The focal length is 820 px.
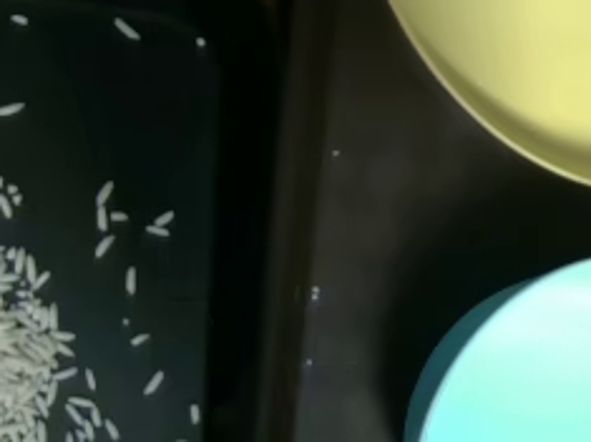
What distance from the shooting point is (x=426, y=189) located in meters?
0.24

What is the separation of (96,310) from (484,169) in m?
0.12

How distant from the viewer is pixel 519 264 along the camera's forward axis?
0.25 meters

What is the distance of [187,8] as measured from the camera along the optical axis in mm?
230

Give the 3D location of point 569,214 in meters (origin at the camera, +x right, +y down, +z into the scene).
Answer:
(0.087, -0.003, 0.250)

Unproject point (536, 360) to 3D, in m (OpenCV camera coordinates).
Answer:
(0.074, 0.043, 0.242)

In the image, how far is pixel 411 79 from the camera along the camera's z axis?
0.789 feet

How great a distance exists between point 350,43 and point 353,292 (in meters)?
0.07

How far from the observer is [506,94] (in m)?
0.24

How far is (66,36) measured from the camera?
226 mm

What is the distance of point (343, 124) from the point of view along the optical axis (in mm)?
238

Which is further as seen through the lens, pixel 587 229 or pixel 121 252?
pixel 587 229

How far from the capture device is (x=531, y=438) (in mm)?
244

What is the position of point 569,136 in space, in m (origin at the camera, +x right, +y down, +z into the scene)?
(0.085, -0.027, 0.245)

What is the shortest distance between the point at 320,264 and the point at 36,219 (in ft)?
0.24

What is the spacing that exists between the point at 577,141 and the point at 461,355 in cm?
8.7

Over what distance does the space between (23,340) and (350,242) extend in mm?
88

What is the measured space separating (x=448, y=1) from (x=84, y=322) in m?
0.13

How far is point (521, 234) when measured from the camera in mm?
247
